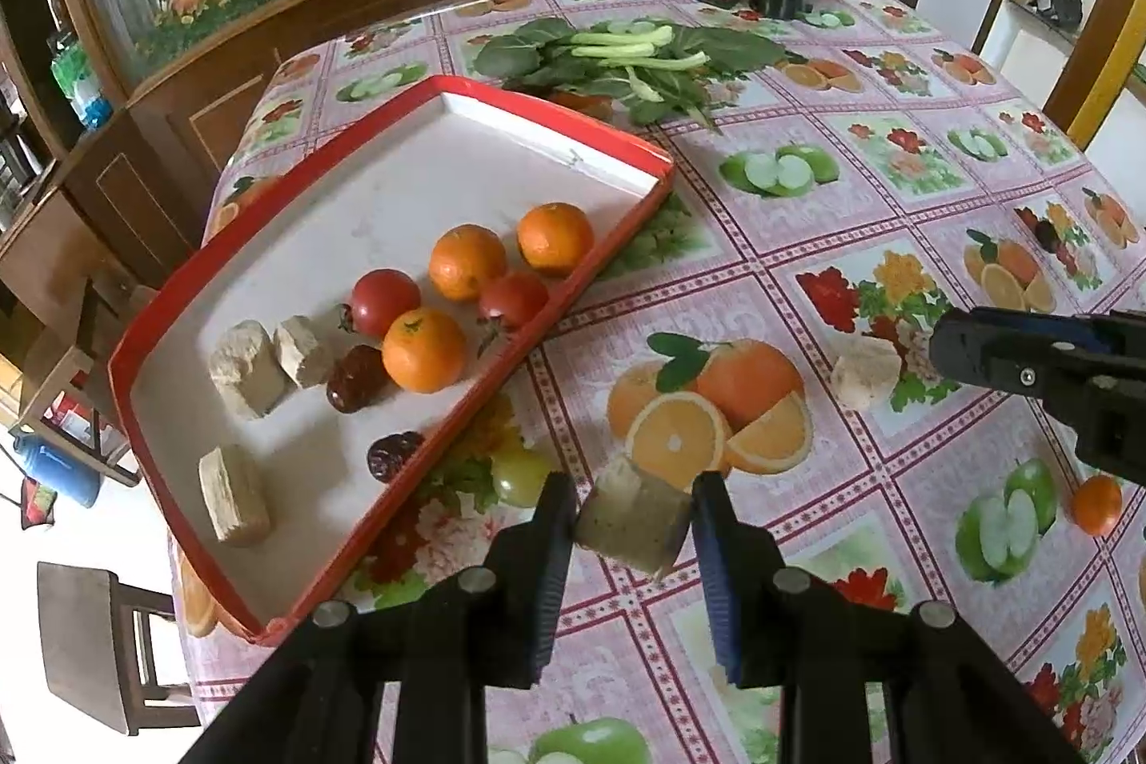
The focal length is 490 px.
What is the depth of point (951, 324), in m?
0.13
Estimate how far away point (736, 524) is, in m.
0.09
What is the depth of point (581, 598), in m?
0.17
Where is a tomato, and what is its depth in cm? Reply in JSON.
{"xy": [382, 294], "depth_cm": 19.2}
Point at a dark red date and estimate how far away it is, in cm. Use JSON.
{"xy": [360, 376], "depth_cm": 18.2}
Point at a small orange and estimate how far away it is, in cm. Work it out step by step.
Pixel: (556, 235)
Edge pixels: (528, 263), (581, 209)
Span in pixels = sqrt((581 - 528)**2 + (263 - 209)**2) = 76 px
True span ~ 3.4 cm
Depth = focal length * true span / span in pixels = 490 * 3.4 / 76 = 21.9 cm
